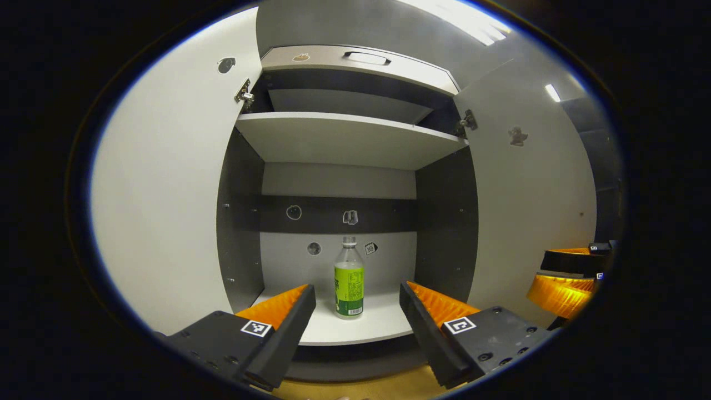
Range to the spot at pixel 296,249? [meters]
around 0.481 m

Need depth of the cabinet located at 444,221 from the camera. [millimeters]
around 430 mm

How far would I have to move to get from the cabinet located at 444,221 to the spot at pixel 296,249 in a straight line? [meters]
around 0.421 m

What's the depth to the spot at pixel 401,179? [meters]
around 0.571 m

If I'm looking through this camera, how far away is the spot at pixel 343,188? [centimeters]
around 52.5 cm

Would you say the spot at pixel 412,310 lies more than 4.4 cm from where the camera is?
yes

